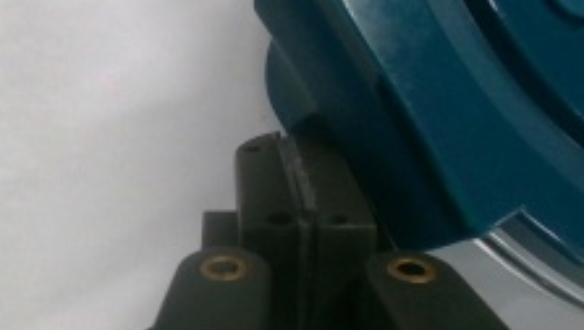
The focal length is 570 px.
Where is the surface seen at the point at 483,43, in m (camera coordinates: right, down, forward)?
(0.030, -0.019, 0.093)

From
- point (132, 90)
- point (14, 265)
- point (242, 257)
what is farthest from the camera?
point (132, 90)

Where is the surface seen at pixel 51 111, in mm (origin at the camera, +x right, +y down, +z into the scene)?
(-56, -12, 128)

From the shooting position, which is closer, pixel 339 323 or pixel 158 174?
pixel 339 323

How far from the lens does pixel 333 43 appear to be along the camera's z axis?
0.090 meters

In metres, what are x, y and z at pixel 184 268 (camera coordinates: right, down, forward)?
(-0.015, 0.014, 0.078)

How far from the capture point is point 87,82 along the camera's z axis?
5.27 inches

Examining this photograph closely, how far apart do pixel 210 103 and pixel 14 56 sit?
1.87 inches

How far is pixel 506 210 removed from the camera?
8.7 cm

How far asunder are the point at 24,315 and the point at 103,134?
0.145 ft

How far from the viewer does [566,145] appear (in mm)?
94

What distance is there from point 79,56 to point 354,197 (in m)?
0.082

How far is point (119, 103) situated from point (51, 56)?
19 mm

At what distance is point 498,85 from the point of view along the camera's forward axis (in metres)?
0.093

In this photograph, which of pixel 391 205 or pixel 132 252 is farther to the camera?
pixel 132 252

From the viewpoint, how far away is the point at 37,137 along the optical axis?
0.411ft

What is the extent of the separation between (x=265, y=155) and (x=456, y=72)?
0.037 metres

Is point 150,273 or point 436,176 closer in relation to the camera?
point 436,176

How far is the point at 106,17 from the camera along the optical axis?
0.461 feet

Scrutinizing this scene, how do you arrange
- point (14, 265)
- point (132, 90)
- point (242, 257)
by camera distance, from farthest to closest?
point (132, 90), point (14, 265), point (242, 257)

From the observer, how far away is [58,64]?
13.2 centimetres

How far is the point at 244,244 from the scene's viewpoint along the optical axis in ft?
0.276
